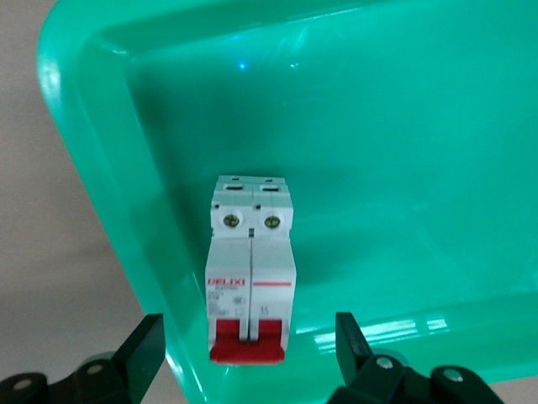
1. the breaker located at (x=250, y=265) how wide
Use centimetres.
3.7 centimetres
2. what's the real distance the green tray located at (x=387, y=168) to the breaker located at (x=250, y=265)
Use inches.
3.9 inches
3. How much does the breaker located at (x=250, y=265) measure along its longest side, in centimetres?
9.1 centimetres
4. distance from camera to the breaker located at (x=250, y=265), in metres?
0.136 metres
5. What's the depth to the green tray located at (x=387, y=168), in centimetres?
18.3 centimetres
